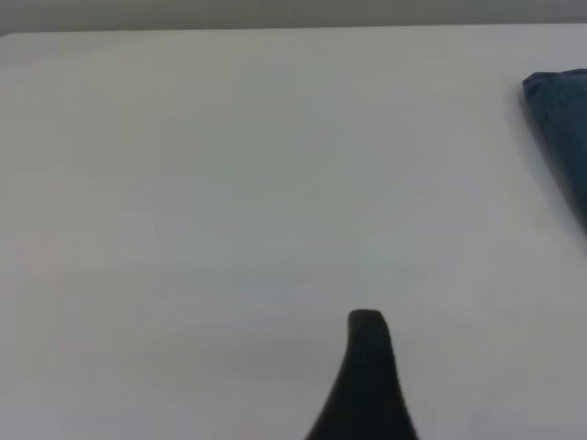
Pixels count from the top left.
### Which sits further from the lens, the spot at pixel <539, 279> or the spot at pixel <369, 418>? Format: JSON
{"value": "spot at pixel <539, 279>"}

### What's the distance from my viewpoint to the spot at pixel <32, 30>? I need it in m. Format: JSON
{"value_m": 0.737}

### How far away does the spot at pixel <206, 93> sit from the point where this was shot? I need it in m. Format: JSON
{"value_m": 0.642}

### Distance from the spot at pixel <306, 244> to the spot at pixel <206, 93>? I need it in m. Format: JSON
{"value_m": 0.238}

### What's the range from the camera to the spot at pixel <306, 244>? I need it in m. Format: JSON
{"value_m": 0.517}

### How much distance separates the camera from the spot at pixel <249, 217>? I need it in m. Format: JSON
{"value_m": 0.535}

